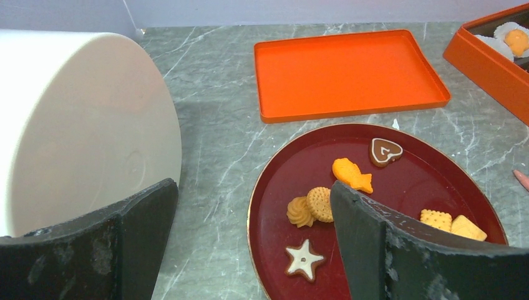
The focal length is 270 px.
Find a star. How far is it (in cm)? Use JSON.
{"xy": [305, 259], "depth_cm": 31.6}
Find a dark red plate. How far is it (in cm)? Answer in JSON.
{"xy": [423, 181], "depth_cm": 37.5}
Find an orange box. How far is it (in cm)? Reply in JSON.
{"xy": [500, 75], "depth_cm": 43.0}
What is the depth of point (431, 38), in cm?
54.8
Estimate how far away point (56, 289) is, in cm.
6.4
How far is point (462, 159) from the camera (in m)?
0.395
